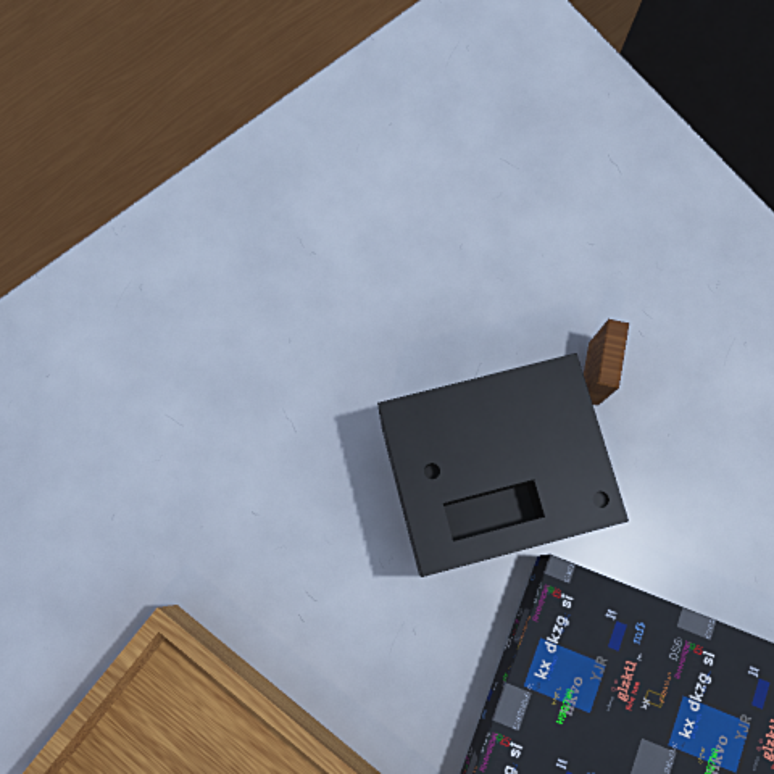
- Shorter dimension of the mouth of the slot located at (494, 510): 20 millimetres
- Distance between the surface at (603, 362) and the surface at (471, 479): 107 millimetres
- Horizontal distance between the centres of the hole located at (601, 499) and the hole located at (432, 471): 88 millimetres
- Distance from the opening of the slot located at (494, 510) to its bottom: 28 millimetres
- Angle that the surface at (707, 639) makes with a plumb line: 90 deg
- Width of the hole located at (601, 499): 8 millimetres
